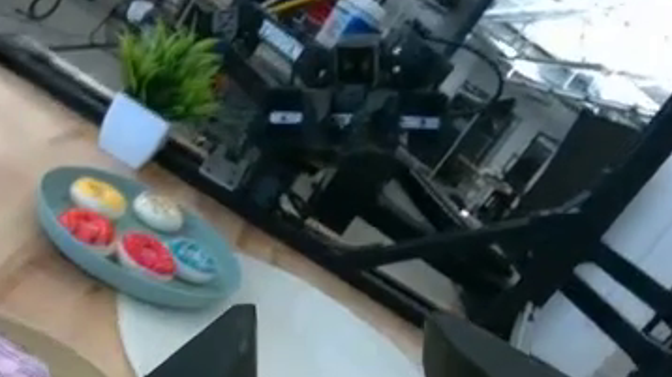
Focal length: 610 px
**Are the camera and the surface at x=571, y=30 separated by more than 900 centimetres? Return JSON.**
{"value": false}

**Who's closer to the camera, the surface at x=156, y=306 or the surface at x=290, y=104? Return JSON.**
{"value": "surface at x=156, y=306"}

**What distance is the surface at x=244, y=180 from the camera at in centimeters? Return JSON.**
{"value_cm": 65.6}

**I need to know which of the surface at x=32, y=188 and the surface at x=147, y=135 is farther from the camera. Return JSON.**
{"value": "surface at x=147, y=135"}

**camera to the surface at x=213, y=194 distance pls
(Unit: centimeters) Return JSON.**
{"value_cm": 62.1}

